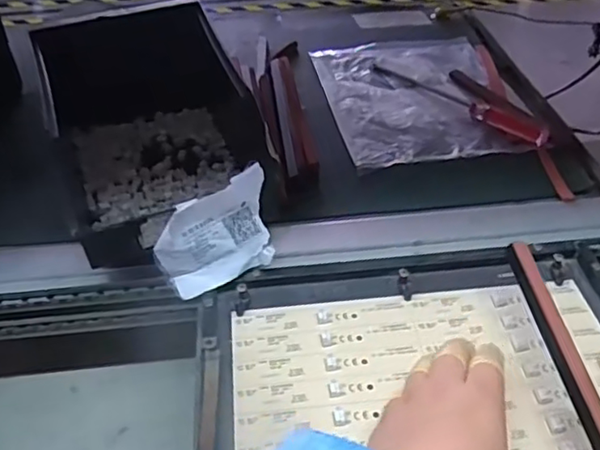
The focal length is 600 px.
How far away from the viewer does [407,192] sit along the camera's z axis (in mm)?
543

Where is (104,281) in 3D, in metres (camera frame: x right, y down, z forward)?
(-0.152, 0.044, 0.466)

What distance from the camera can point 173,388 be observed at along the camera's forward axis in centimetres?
52.2

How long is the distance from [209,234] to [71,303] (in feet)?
0.41

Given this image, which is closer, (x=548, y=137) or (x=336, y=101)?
(x=548, y=137)

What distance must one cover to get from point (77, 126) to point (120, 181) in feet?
0.33

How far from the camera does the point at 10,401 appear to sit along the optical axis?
517 millimetres

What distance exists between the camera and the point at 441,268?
470 millimetres

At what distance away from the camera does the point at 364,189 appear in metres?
0.54

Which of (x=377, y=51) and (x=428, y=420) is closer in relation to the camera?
(x=428, y=420)

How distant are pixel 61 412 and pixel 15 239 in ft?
0.49

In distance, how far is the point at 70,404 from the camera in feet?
1.68

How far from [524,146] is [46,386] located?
49.1cm

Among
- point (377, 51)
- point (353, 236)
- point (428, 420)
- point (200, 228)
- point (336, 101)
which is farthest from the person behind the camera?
point (377, 51)

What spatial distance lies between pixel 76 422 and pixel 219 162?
10.01 inches

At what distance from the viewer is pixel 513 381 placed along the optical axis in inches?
15.65

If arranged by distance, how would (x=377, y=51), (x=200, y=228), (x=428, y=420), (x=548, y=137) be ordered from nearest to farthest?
1. (x=428, y=420)
2. (x=200, y=228)
3. (x=548, y=137)
4. (x=377, y=51)

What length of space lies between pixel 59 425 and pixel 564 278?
16.66 inches

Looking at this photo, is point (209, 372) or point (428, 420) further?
point (209, 372)

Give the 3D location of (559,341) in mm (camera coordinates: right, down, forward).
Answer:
(159, 72, 368)

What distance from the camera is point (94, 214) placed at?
0.51m

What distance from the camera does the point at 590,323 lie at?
436 millimetres

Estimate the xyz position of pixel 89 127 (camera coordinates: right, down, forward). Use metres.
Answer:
(-0.206, -0.095, 0.589)
